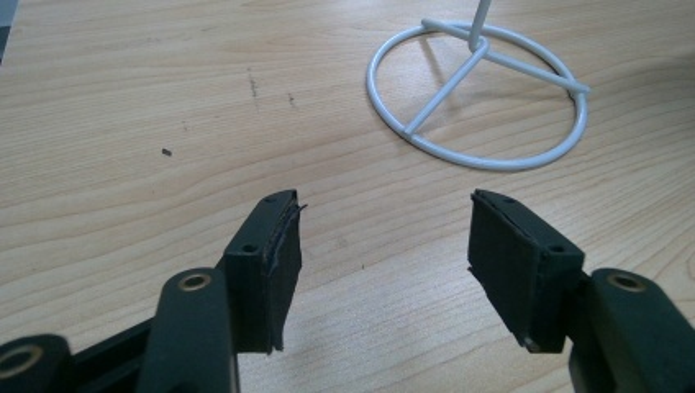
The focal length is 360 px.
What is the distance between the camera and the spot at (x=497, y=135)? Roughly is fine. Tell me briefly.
Approximately 21 cm.
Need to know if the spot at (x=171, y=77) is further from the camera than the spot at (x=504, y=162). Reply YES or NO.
YES
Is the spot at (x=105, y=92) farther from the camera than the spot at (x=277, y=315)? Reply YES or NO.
YES
